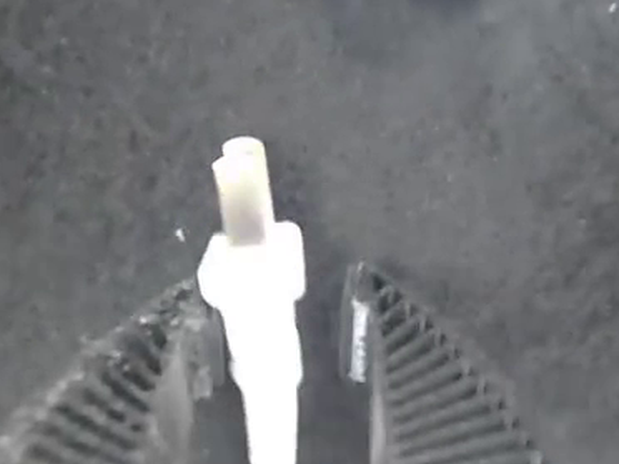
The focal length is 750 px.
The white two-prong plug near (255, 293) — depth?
11.1 centimetres
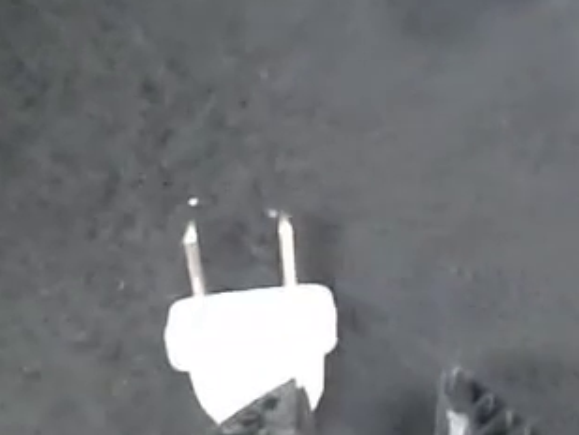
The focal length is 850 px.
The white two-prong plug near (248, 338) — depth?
13.4 centimetres
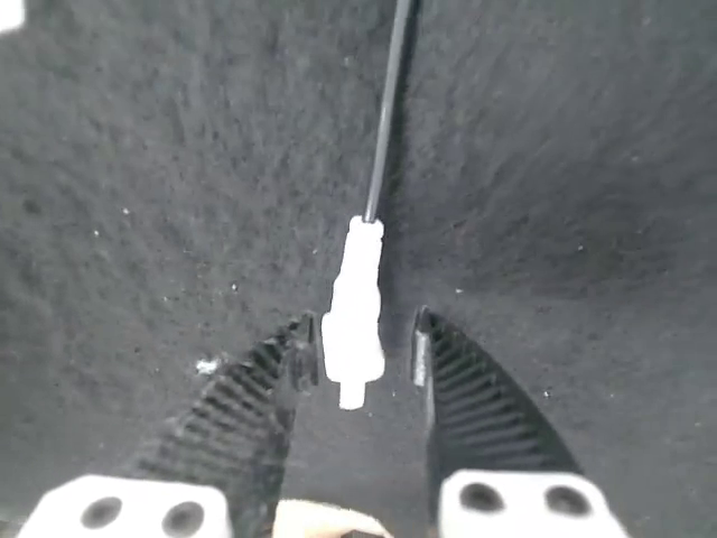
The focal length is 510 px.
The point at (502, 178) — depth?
11.7 centimetres
